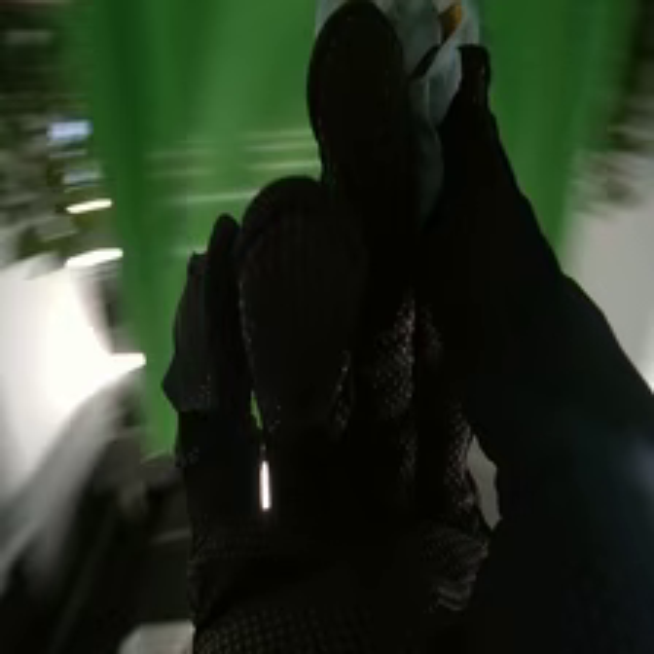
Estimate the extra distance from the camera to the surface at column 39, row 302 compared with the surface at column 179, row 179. 1.42 meters
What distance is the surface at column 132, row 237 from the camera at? 1.27 meters
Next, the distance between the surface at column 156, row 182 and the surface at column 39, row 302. 2.25 meters
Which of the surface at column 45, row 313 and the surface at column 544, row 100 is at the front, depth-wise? the surface at column 544, row 100
